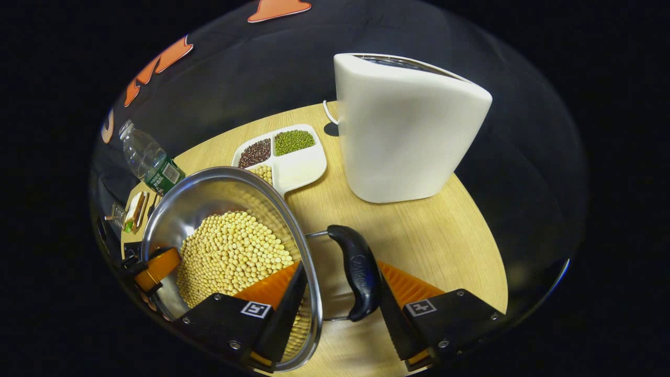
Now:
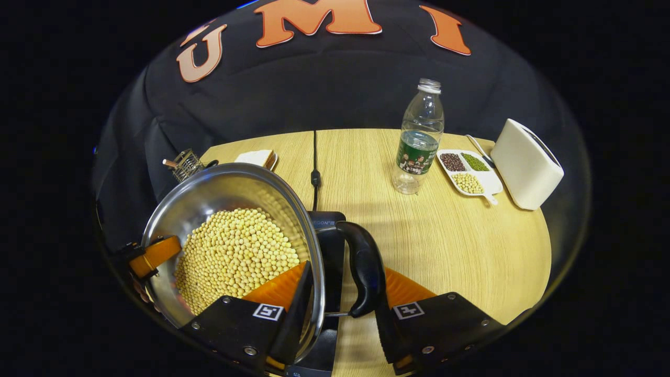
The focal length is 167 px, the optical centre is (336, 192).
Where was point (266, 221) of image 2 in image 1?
[257, 223]
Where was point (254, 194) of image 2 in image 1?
[240, 197]
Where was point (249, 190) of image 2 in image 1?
[235, 194]
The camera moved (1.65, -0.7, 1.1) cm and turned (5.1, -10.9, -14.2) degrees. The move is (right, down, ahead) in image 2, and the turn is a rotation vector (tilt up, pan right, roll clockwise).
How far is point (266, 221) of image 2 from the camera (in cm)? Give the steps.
Match in image 1: (257, 223)
Lens distortion: too large to triangulate
Estimated depth ~ 19.5 cm
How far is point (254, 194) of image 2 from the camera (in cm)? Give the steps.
Match in image 1: (240, 197)
Lens distortion: too large to triangulate
Estimated depth ~ 18.8 cm
